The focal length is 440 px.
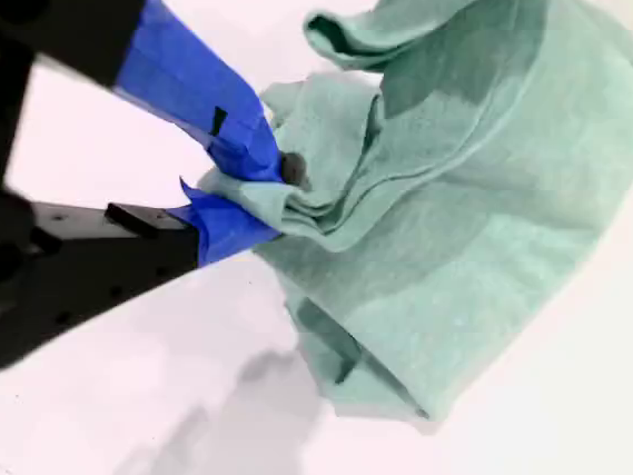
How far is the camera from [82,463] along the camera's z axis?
216 millimetres

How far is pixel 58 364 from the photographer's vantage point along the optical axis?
0.24 metres

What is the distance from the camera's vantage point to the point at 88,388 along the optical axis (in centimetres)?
22.9

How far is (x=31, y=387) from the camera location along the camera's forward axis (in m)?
0.24

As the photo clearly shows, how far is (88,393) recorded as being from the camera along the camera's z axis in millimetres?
228

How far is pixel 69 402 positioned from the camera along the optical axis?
23.1 cm

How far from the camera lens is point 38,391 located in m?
0.24

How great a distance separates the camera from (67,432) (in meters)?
0.23

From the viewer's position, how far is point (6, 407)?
24.7 cm
